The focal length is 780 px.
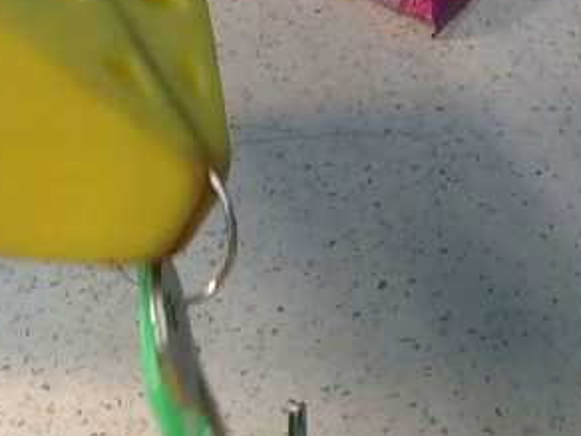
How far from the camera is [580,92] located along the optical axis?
0.352 metres

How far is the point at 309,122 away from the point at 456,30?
9.3 cm

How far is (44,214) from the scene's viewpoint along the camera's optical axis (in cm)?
7.6

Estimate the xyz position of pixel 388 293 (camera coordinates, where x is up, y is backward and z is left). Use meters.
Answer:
(-0.029, -0.298, -0.038)

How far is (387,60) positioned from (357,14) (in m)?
0.038

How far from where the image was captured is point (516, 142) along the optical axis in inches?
13.28

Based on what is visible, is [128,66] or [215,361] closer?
[128,66]

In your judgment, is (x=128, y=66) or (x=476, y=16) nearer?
(x=128, y=66)

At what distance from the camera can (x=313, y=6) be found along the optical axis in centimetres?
40.4

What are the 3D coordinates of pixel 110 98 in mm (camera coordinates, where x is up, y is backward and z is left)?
(11, -72, 17)

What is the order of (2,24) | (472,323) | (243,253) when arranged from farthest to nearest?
(243,253) → (472,323) → (2,24)

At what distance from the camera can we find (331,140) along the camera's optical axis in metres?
0.348

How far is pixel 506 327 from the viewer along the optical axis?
0.286 m

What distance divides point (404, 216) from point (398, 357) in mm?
63

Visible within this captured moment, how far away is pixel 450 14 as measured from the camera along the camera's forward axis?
0.385 m

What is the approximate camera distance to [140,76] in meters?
0.079

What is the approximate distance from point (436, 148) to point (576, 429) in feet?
0.431

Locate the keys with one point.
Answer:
(174, 349)
